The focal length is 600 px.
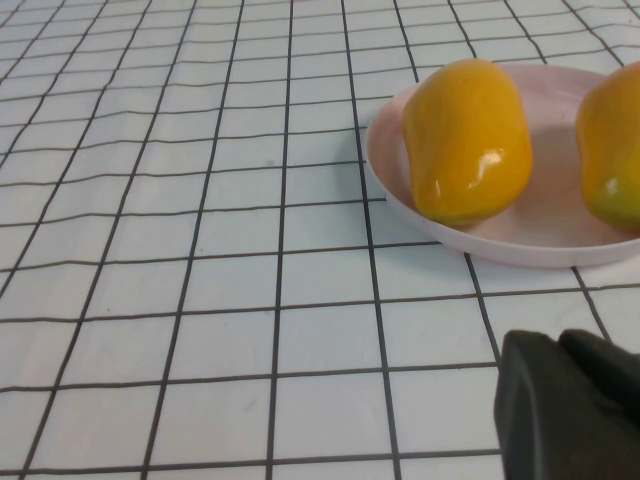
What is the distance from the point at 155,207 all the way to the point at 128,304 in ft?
0.258

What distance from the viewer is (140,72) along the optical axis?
50.2cm

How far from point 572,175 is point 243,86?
0.820 ft

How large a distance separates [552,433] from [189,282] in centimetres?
25.9

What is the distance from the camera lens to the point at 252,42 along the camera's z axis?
20.57 inches

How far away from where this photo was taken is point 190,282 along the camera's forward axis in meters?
0.315

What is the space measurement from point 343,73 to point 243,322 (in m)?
0.249

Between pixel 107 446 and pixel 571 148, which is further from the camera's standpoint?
pixel 571 148

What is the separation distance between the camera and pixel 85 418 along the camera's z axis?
0.261 meters

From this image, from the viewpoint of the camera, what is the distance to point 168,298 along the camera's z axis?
308 millimetres

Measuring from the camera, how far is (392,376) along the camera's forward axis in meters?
0.259

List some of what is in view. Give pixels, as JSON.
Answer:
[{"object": "pink plate", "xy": [540, 240]}]

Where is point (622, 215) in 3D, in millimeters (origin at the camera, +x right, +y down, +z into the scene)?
(148, -16, 294)

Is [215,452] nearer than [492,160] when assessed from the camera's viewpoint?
Yes

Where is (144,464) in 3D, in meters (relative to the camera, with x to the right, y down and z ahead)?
(-0.068, 0.086, 0.242)

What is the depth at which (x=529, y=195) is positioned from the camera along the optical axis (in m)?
0.335

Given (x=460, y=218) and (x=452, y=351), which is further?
(x=460, y=218)

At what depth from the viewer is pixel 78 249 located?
344 millimetres
